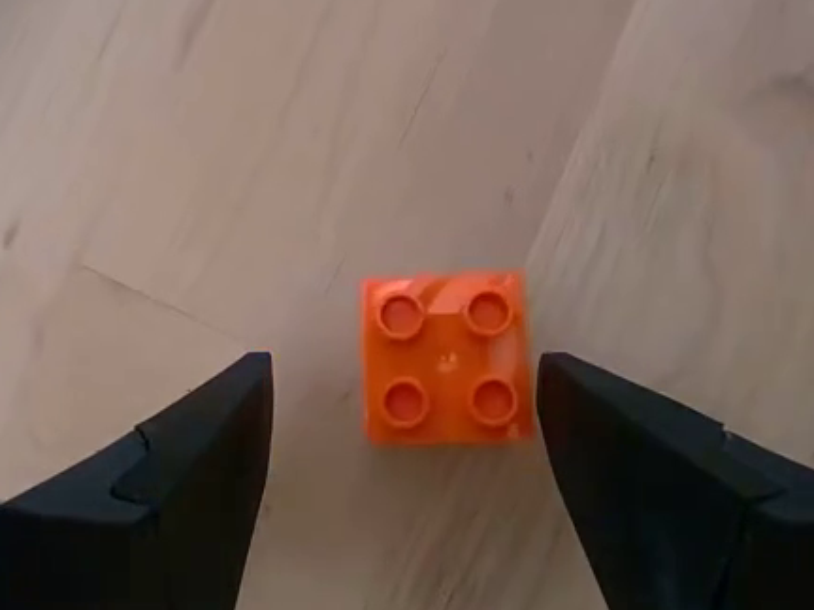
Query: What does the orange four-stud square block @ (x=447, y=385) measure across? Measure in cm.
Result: 3.0
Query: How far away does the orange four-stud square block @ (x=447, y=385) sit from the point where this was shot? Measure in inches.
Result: 4.4
